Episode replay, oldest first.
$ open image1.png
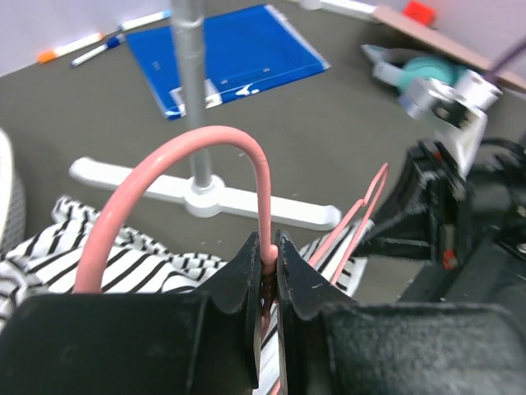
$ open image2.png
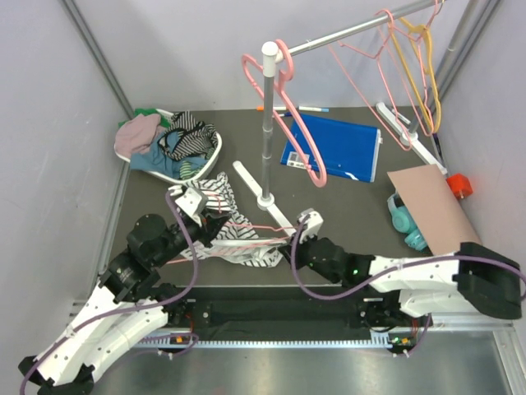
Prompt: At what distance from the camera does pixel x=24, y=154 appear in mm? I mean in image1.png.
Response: 471

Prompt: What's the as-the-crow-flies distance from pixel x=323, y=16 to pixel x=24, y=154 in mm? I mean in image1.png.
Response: 651

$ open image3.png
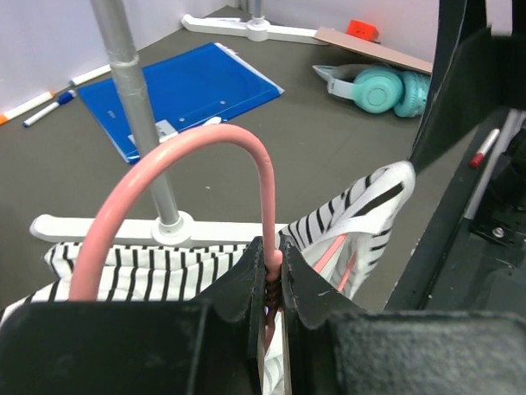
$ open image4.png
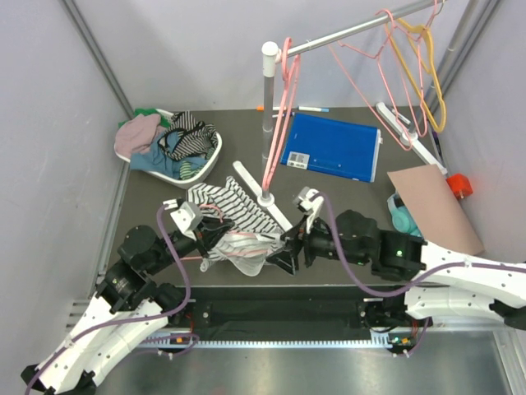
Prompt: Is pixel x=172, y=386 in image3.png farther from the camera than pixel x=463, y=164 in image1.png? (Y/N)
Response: N

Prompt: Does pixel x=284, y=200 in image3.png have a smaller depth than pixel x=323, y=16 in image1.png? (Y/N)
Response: Y

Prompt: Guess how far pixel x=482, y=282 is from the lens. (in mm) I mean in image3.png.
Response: 424

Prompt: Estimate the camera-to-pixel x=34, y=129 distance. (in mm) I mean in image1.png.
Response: 496

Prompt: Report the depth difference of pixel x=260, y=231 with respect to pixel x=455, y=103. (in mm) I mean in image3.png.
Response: 251

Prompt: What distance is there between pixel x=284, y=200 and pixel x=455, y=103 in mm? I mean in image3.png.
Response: 326

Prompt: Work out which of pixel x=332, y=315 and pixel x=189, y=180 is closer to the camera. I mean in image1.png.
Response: pixel x=332, y=315

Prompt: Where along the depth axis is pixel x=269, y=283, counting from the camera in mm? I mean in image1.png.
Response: 111

